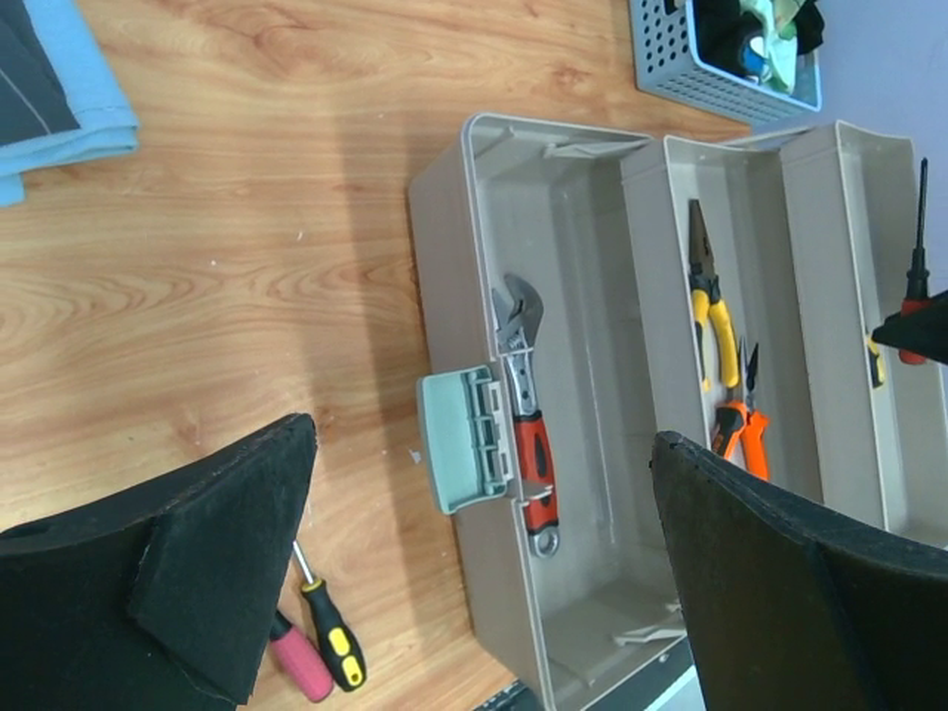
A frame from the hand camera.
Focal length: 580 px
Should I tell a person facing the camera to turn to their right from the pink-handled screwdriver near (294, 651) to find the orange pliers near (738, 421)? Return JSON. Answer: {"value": "no"}
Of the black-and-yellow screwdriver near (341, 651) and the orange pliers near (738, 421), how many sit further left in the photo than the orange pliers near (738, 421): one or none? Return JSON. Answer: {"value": "one"}
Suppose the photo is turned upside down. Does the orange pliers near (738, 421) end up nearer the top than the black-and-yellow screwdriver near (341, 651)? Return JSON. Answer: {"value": "no"}
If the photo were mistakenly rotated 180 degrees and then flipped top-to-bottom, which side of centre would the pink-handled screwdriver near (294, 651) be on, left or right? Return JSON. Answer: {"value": "right"}
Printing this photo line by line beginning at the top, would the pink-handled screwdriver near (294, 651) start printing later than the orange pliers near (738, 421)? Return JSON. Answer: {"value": "yes"}
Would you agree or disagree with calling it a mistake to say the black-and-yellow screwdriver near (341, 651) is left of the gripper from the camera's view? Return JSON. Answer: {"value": "disagree"}
